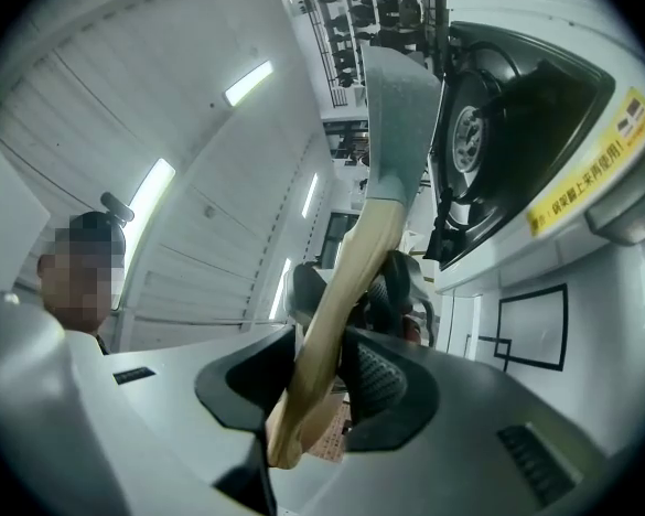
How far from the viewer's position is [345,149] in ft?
13.69

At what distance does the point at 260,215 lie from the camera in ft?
9.43

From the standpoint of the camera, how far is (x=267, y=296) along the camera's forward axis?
3.19 meters

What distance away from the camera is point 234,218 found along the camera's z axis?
229.8cm

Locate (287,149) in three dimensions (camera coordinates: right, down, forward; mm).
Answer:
(-764, -2339, 3120)

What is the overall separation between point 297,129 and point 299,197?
1.65 metres

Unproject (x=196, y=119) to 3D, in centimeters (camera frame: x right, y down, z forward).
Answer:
(-147.2, -158.9, 127.2)

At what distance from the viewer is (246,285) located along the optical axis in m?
2.83

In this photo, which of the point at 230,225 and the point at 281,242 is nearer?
the point at 230,225

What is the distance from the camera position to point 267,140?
8.195 ft

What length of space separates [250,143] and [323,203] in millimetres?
2812

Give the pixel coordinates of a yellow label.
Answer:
[587,160]

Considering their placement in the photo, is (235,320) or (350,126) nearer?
(235,320)

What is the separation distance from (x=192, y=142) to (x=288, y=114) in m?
2.38

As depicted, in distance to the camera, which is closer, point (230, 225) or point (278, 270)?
point (230, 225)

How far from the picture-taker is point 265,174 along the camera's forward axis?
271.9 centimetres

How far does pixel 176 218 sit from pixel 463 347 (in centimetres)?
231.2

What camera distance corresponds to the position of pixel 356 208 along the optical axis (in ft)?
15.41
